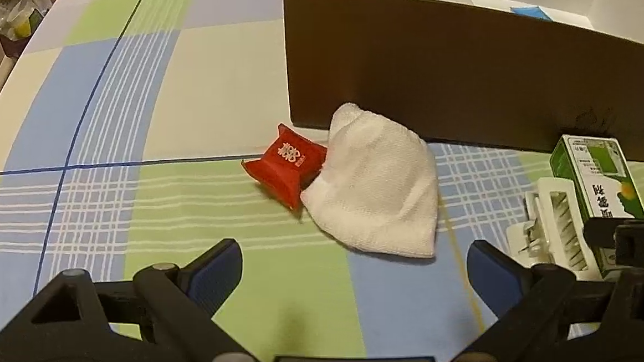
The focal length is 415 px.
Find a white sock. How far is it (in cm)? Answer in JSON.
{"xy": [378, 191], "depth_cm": 24.2}
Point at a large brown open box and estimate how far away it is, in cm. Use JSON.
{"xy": [477, 81], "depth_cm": 26.2}
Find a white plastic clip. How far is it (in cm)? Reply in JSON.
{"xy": [549, 230], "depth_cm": 23.3}
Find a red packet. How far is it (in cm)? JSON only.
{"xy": [286, 164], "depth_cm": 26.3}
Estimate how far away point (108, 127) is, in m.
0.301
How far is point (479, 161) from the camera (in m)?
0.303
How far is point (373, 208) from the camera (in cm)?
24.3
